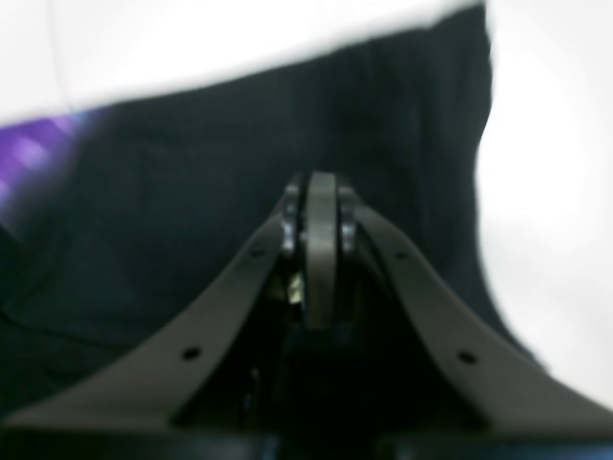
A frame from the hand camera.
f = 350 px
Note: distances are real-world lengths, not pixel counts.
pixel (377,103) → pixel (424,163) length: 36 mm.
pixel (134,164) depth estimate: 174 mm.
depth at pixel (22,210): 178 mm.
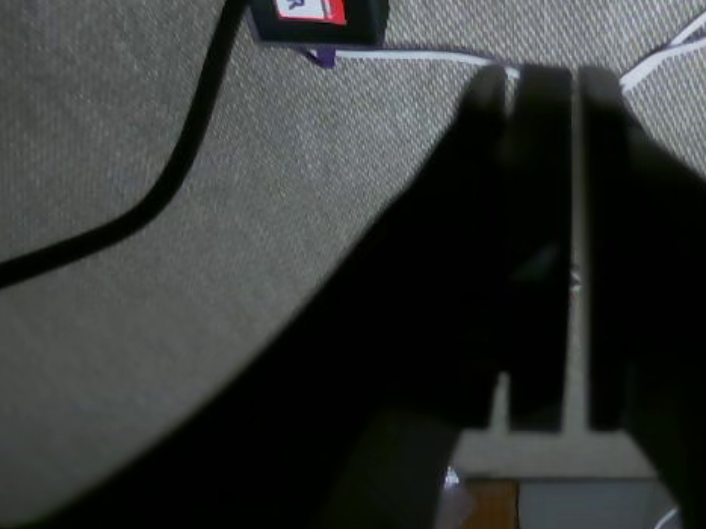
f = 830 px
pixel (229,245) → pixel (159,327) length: 230 mm.
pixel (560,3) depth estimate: 672 mm.
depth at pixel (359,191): 914 mm.
